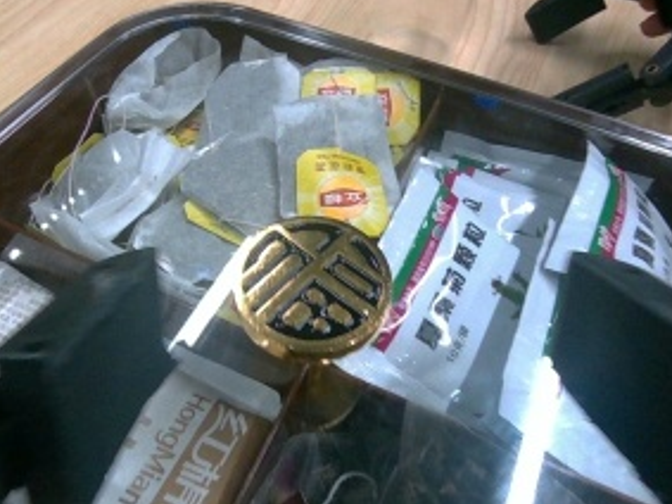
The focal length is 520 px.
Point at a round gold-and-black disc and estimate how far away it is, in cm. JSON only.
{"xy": [312, 288], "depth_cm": 10.3}
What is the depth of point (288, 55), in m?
0.213
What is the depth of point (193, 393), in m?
0.156
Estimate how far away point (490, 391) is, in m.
0.141
